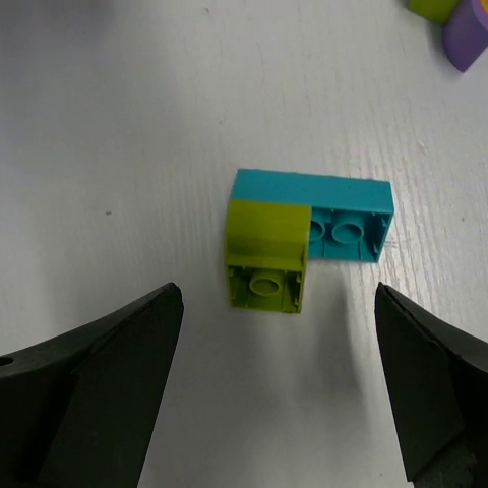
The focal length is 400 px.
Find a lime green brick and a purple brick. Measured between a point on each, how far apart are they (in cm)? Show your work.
Lime green brick: at (267, 234), depth ~ 14.9 cm
Purple brick: at (473, 27), depth ~ 16.5 cm
Difference in the image plane ~ 12.2 cm
Depth difference = 16.5 - 14.9 = 1.6 cm
Distance = sqrt(difference in the image plane**2 + depth difference**2) = sqrt(12.2**2 + 1.6**2) = 12.3 cm
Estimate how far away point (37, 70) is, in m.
0.19
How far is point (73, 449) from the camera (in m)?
0.08
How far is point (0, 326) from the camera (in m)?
0.19
